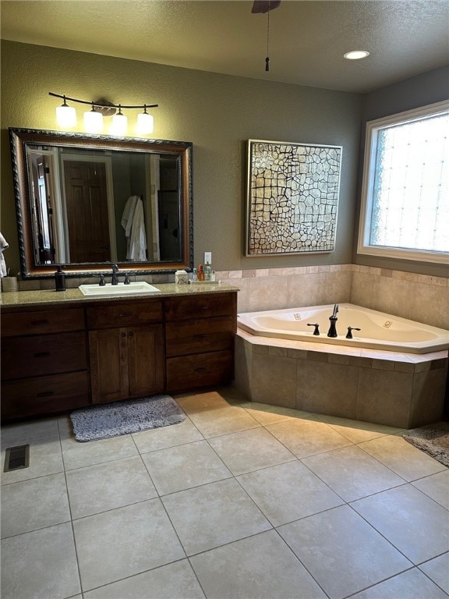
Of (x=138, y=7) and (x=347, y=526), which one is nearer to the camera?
(x=347, y=526)

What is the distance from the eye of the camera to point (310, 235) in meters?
3.98

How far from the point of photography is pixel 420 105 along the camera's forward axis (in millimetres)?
3396

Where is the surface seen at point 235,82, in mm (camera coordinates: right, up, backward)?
(90, 1861, -3459)

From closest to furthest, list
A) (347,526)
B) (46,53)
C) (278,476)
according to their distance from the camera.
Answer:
(347,526) → (278,476) → (46,53)

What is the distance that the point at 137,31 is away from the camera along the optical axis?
2615 mm

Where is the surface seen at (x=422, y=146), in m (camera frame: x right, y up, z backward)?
(1.71, 1.32, -3.48)

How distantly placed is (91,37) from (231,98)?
123cm

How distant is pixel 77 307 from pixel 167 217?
1.12m

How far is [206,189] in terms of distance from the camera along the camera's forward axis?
353cm

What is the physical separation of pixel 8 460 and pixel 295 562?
169 cm

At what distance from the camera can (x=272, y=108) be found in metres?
3.64

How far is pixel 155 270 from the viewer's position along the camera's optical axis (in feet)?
11.3

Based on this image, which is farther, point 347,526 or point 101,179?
point 101,179

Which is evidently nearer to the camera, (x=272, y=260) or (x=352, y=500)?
(x=352, y=500)

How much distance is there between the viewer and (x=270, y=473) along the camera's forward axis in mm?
2246

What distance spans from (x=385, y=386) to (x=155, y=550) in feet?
5.94

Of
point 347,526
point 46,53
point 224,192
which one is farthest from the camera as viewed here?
point 224,192

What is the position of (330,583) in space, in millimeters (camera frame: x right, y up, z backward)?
(414, -1102, -1570)

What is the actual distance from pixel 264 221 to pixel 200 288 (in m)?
0.99

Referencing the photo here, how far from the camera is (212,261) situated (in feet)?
12.0

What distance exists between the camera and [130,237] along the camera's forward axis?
3299mm

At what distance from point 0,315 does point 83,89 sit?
176cm
